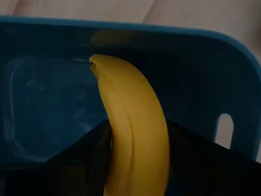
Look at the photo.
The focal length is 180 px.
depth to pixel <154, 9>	4.8 in
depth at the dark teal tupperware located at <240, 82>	3.1 in
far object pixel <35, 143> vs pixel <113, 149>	Pixel <35, 143>
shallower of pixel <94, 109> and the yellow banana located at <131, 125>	The yellow banana located at <131, 125>
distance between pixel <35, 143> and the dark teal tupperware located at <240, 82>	5.7 in
